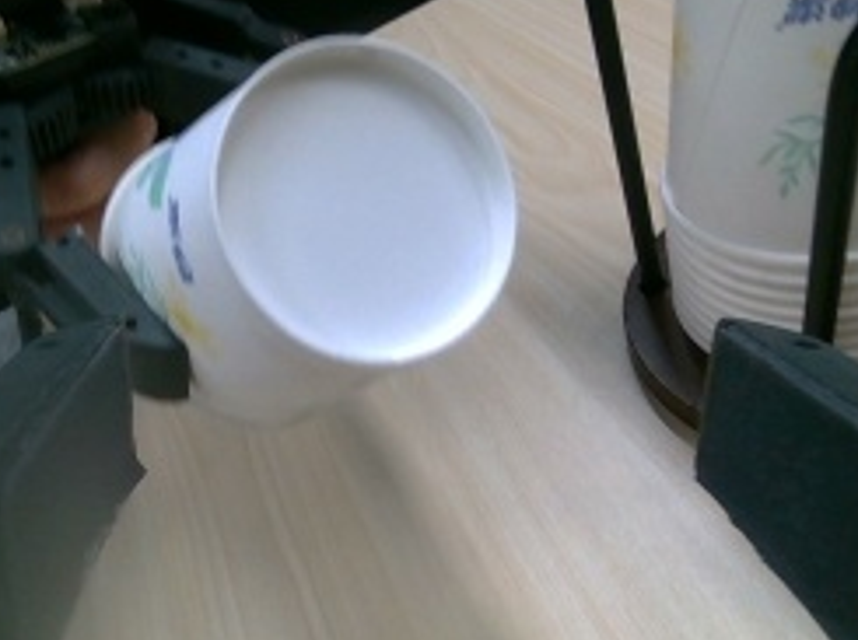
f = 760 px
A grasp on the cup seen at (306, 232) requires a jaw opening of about 6.9 cm.
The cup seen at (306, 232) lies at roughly 12.5 cm from the camera.
